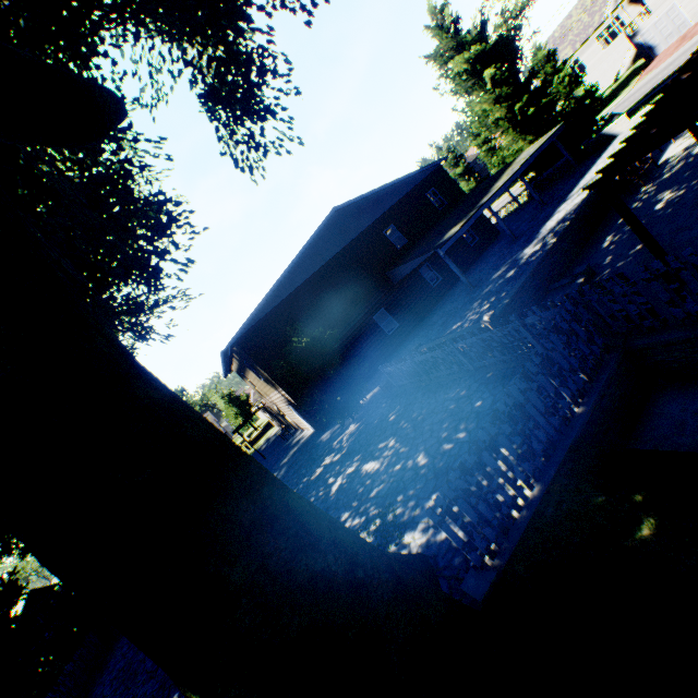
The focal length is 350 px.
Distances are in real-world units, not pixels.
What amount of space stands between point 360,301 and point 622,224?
13025mm

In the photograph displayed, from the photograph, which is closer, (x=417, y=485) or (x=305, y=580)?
(x=305, y=580)

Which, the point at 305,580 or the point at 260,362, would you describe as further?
the point at 260,362

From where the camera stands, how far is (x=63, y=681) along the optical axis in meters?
14.6

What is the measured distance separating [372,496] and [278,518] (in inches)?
268

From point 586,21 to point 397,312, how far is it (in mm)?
50781

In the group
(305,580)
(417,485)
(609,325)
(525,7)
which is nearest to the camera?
(305,580)

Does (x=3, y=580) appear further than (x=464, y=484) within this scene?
Yes

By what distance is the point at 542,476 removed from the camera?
5.38 m

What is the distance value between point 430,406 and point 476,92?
84.2 feet

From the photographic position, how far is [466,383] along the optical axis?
10266 millimetres

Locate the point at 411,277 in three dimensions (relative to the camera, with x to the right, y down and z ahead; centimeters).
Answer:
(421, -479, 2341)

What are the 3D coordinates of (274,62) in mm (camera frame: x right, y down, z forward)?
(-2851, -10927, 13320)

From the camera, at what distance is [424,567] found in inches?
212

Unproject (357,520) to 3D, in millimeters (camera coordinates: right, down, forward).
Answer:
(206, 4326, 8789)

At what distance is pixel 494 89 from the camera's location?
24.7m

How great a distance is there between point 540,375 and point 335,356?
1078 centimetres

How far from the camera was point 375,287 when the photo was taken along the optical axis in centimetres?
2238

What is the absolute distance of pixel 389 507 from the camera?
26.6 ft

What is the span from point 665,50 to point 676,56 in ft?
29.7

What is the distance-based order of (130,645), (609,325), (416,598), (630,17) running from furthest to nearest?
(630,17) → (130,645) → (609,325) → (416,598)

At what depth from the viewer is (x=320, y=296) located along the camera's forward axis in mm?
21016

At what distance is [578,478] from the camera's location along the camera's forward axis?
4957 millimetres
